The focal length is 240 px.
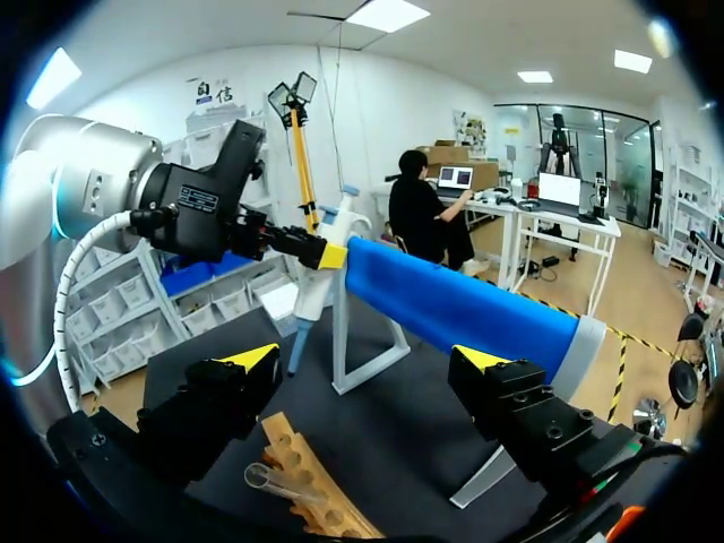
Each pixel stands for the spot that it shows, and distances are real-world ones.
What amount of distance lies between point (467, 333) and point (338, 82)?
9.637 feet

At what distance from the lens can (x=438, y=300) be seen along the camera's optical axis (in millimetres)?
188

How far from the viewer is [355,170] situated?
2616mm

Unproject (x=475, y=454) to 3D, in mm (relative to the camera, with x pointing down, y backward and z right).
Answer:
(269, -230, 154)

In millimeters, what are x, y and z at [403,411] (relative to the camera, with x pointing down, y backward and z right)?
(237, -329, 59)

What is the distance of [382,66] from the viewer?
238.2cm

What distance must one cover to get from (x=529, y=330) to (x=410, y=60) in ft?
13.01

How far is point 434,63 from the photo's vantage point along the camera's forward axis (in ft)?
8.85

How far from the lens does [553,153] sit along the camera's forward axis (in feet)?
6.31

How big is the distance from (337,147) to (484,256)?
1937mm

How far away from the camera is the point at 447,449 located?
9.84 inches

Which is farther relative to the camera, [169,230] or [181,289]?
[181,289]

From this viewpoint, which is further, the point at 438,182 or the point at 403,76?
the point at 403,76

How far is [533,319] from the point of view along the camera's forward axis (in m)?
0.12

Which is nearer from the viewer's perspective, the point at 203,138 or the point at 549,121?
the point at 203,138

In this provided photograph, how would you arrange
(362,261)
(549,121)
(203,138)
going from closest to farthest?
1. (362,261)
2. (203,138)
3. (549,121)

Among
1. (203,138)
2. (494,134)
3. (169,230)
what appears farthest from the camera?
(494,134)

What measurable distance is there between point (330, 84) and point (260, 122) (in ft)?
3.97

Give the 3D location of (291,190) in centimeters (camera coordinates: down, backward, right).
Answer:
(-72.2, -219.9, -74.3)

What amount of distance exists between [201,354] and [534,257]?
113.25 inches

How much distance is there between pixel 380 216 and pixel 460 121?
8.553 ft

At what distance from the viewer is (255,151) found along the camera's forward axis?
0.15 metres

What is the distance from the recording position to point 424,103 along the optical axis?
296.6cm
